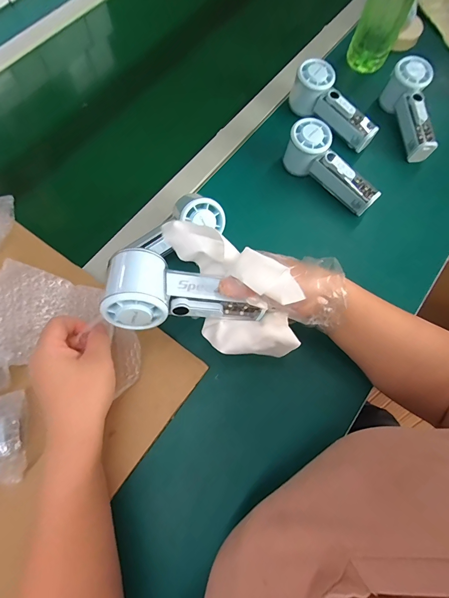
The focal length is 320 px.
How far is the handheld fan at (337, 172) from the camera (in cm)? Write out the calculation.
Edge pixels: (291, 127), (370, 206)
True size: about 16.3 cm
Apparent size = sqrt((370 - 291)^2 + (206 - 127)^2) = 112 px
Depth = focal length * true size / apparent size = 320 * 16.3 / 112 = 46.6 cm
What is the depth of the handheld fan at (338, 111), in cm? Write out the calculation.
Edge pixels: (295, 77), (379, 129)
True size: about 15.2 cm
Apparent size = sqrt((379 - 295)^2 + (129 - 77)^2) = 99 px
Depth = focal length * true size / apparent size = 320 * 15.2 / 99 = 49.1 cm
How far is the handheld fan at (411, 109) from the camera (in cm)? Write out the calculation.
Edge pixels: (406, 56), (411, 163)
True size: about 16.7 cm
Apparent size = sqrt((411 - 406)^2 + (163 - 56)^2) = 107 px
Depth = focal length * true size / apparent size = 320 * 16.7 / 107 = 49.9 cm
